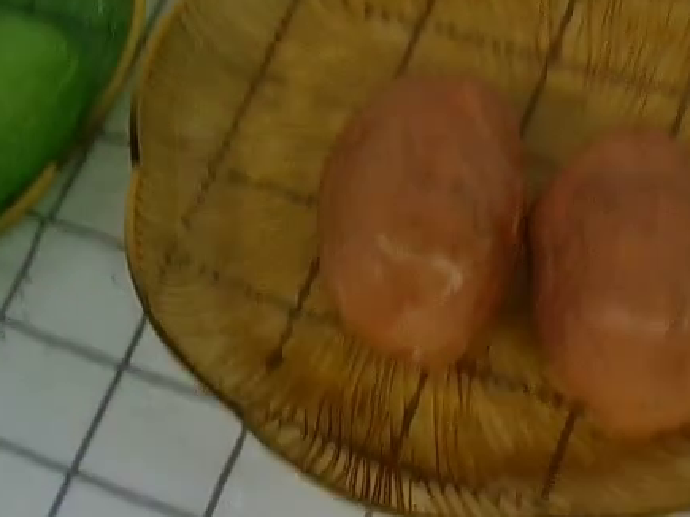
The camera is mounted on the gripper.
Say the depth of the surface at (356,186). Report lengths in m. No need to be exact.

It's 0.45 meters away.

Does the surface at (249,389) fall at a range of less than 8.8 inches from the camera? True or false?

false

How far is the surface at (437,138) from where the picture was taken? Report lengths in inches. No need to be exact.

It's roughly 18 inches from the lens.

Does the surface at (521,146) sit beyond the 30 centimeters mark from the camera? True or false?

true

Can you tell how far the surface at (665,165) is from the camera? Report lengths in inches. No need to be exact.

18 inches or so.

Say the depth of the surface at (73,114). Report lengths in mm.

Maybe 502 millimeters.

